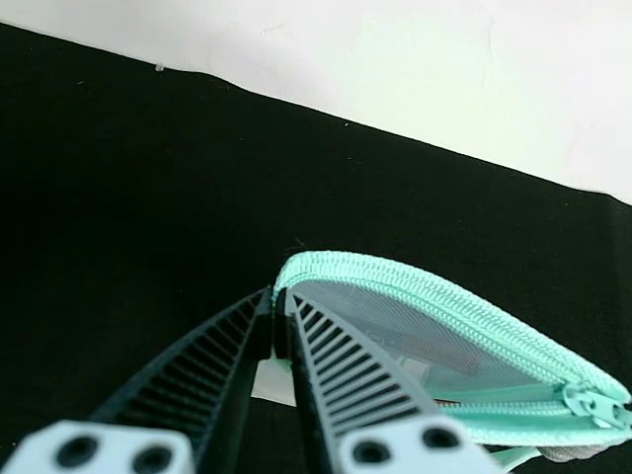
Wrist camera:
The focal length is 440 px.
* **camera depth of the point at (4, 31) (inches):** 11
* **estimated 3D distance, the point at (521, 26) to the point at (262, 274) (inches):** 11
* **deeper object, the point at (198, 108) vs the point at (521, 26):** point at (521, 26)
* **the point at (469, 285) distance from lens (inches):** 11
